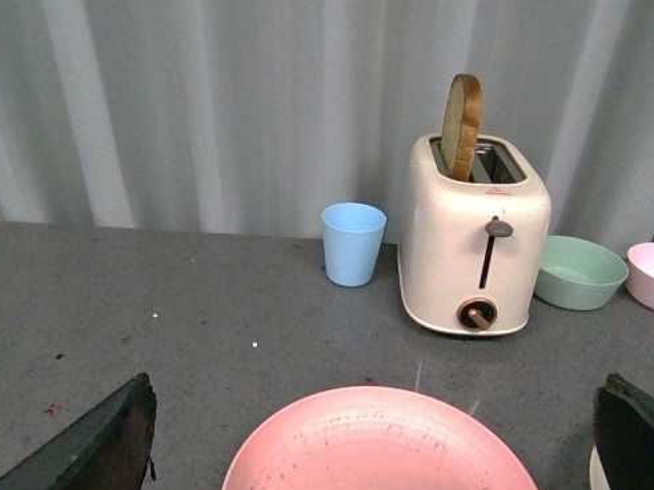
How far from the camera would you say the grey counter at pixel column 20, row 316 is (cm)? Answer in a sentence.
From where the picture was taken, the grey counter at pixel column 20, row 316 is about 58.0 centimetres away.

Give me the depth of the point at column 354, row 373. Report lengths in cm. Answer in a sentence.
From the viewpoint of this photo, the point at column 354, row 373 is 51.5 centimetres away.

dist the point at column 461, row 71 to the grey counter at pixel column 20, row 316 (cm)? Answer in a sentence.
A straight line from the point at column 461, row 71 to the grey counter at pixel column 20, row 316 would be 57.7 centimetres long.

For the point at column 25, row 389 and the point at column 510, row 15, whose distance to the camera is larger? Answer in a sentence.
Of the two, the point at column 25, row 389 and the point at column 510, row 15, the farther is the point at column 510, row 15.

